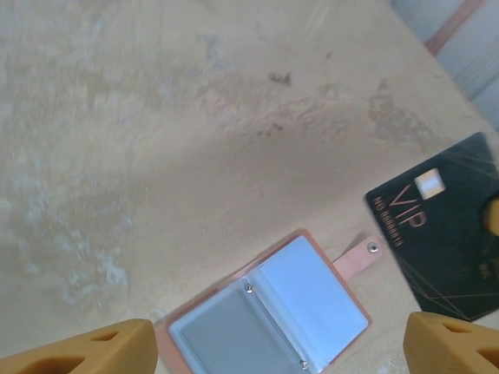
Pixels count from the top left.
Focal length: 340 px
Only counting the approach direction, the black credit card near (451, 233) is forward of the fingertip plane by 0.06 metres.
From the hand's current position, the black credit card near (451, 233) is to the right.
